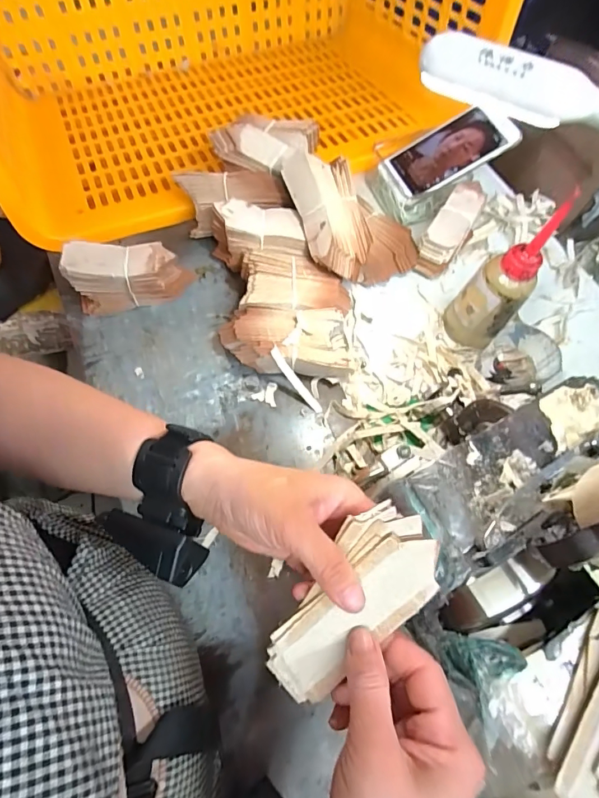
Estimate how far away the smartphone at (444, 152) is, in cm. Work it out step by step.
Opposite edges: (396, 184), (508, 119)
True size parallel to the image plane ≈ 15.9 cm
Size in pixels = sqrt((508 - 396)^2 + (184 - 119)^2) = 129 px
Focal length ≈ 430 px
Depth = focal length * true size / size in pixels = 430 * 15.9 / 129 = 53.0 cm
